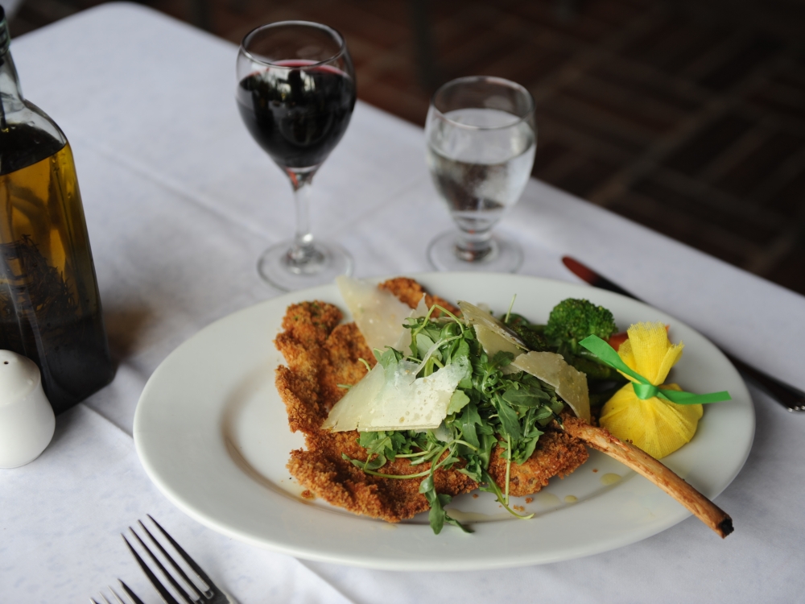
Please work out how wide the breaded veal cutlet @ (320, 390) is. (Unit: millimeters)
About 159 mm
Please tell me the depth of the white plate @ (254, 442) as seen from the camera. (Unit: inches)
About 26 in
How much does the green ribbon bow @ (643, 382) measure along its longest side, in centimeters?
About 9 cm
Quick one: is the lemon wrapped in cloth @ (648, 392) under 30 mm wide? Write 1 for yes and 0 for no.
0
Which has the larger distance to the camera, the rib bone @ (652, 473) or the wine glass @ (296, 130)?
The wine glass
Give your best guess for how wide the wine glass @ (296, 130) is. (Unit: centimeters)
About 6 cm
